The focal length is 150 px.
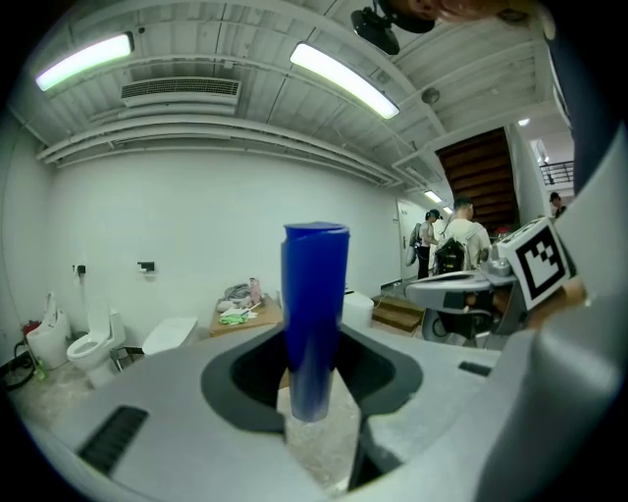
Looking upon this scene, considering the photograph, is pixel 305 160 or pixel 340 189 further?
pixel 340 189

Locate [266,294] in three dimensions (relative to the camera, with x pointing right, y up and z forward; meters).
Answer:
(-0.560, -0.526, 1.696)

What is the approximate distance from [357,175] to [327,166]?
2.402 ft

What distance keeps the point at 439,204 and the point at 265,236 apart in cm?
624.6

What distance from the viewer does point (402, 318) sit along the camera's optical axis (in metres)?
1.851

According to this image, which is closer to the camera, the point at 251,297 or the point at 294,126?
the point at 251,297

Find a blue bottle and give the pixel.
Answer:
[314, 315]

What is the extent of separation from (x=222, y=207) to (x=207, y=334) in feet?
4.874

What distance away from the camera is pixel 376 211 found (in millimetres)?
2868

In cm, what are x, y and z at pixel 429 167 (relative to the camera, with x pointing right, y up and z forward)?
(226.8, 164.3, 221.2)

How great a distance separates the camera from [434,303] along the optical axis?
0.136 metres

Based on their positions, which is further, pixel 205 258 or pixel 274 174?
pixel 274 174

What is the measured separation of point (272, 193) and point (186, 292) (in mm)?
1565

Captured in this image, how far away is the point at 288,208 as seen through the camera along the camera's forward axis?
193.9 cm

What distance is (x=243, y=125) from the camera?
3.889 feet

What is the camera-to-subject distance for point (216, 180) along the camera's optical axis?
1479 millimetres

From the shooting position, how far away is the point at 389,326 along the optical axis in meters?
1.869

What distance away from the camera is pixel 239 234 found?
1620 millimetres
